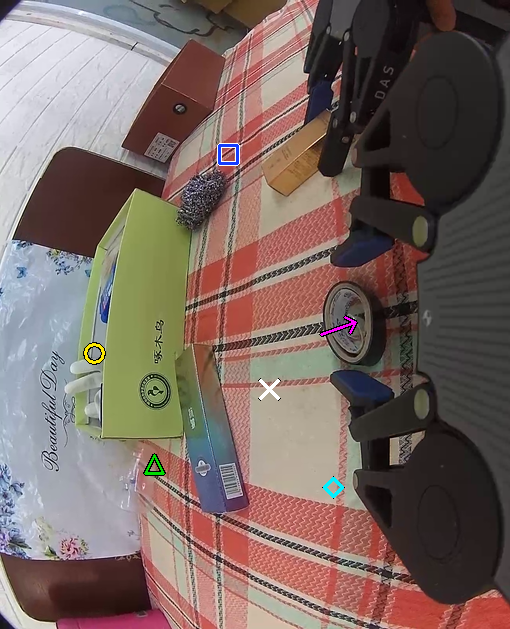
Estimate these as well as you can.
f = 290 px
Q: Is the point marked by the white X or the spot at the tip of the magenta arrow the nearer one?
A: The spot at the tip of the magenta arrow
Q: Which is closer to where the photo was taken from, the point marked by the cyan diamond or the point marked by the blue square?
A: The point marked by the cyan diamond
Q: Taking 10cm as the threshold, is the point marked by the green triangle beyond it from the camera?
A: Yes
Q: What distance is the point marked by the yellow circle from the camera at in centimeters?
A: Approx. 35.7cm
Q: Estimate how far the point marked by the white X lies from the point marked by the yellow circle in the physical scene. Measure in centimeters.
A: Approx. 28.7cm
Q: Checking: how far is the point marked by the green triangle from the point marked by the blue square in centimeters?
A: Approx. 40.0cm
